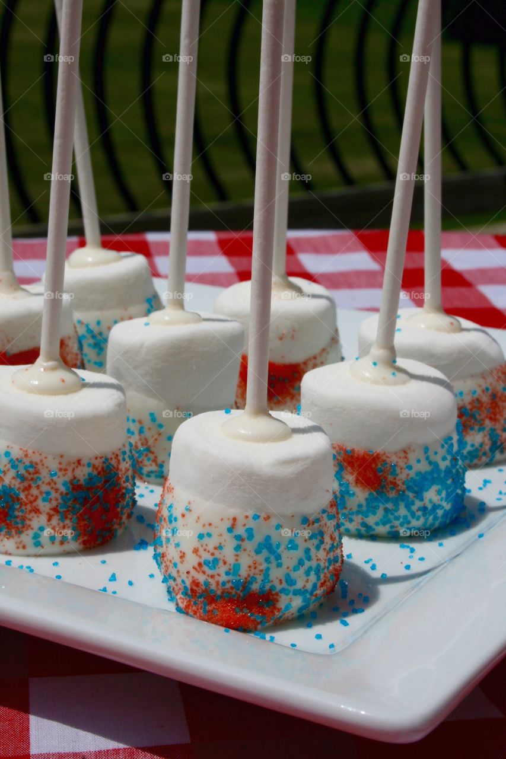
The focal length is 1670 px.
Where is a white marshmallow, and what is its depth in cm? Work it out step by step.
Location: (248, 523)
Edge pixels: (237, 413), (248, 628)
Size in pixels = √((248 − 237)² + (628 − 413)²) = 215 px
Actual size ≈ 3.5 cm
Depth = focal length × actual size / size in pixels = 1670 × 3.5 / 215 = 27.2 cm
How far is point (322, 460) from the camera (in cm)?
27.2
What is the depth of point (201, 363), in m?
0.320
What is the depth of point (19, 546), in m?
0.294
